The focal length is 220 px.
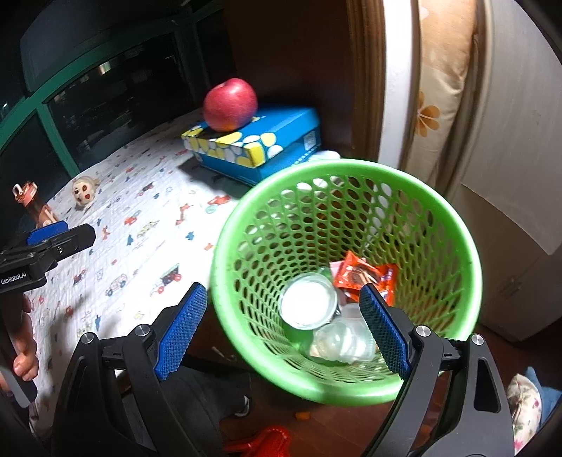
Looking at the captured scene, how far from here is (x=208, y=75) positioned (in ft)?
2.29

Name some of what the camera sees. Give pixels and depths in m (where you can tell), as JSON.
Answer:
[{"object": "green mesh trash basket", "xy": [453, 225]}, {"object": "white-lidded cup", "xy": [307, 300], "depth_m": 0.336}, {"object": "orange snack wrapper", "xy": [365, 274], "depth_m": 0.314}]

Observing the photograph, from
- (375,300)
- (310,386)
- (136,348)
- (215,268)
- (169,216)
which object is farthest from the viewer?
(169,216)

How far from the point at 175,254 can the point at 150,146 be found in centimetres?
55.7

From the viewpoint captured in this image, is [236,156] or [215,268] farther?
[236,156]

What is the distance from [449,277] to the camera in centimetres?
18.3

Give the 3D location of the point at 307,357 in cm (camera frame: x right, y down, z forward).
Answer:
(3.8, 20.5, 29.6)

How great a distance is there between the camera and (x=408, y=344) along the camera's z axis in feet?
0.20

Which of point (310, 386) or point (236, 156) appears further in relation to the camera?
point (236, 156)

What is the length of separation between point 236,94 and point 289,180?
158 mm

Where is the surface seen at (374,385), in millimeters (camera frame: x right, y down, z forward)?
(64, 110, 111)

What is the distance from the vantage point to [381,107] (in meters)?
0.30

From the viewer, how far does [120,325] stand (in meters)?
0.21

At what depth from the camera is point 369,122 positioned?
30.7 cm

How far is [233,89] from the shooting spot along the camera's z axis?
0.881 feet

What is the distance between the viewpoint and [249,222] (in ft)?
0.78

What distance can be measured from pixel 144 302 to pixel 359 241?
13.38 inches
